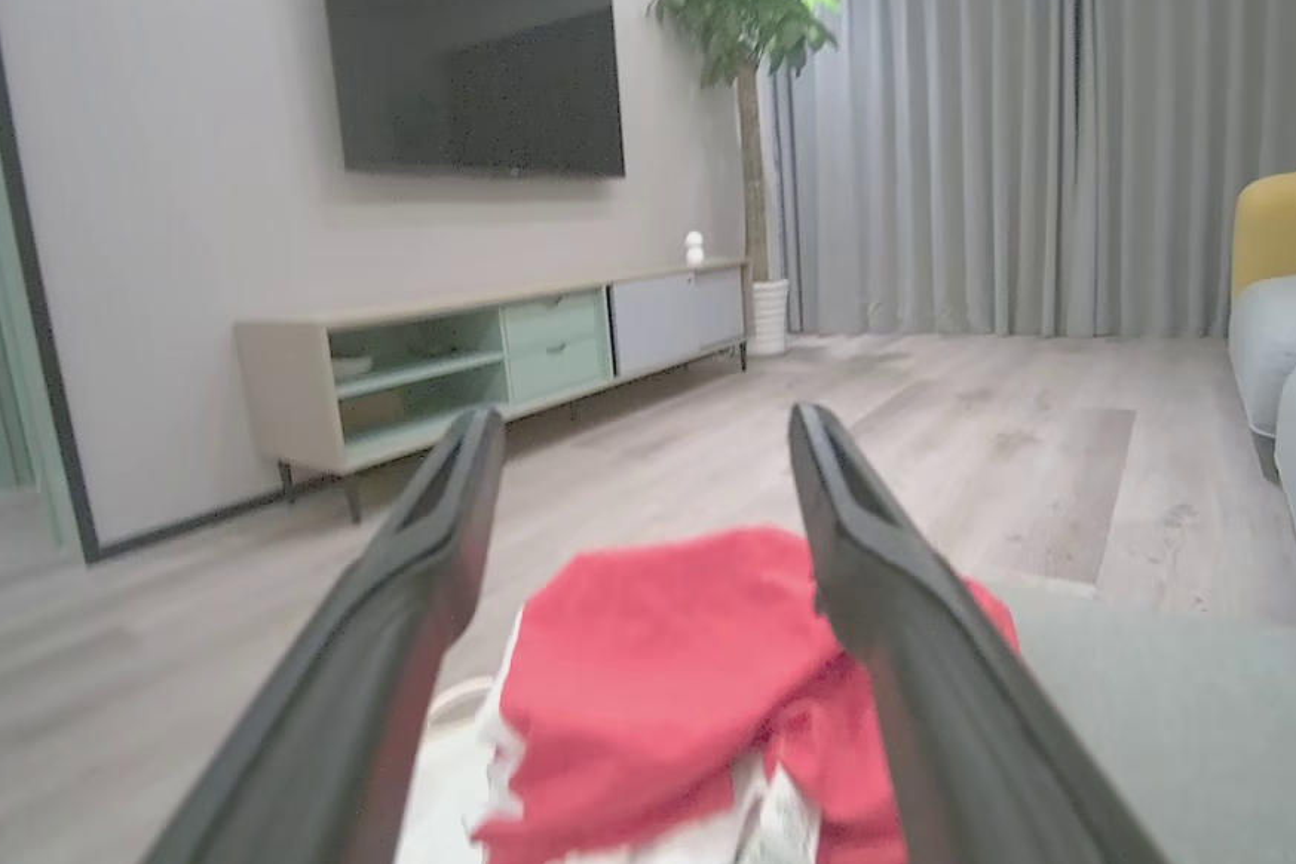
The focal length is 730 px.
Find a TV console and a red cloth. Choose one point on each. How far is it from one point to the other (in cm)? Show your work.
TV console: at (518, 351), depth ≈ 212.0 cm
Red cloth: at (683, 667), depth ≈ 34.6 cm
Gap across the image ≈ 42.9 cm
Depth gap = 212.0 - 34.6 = 177.4 cm
Straight-line distance = √(gap across the image² + depth gap²) = √(42.9² + 177.4²) = 182.5 cm
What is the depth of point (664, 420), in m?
2.50
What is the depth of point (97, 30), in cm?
155.0
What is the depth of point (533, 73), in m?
2.46
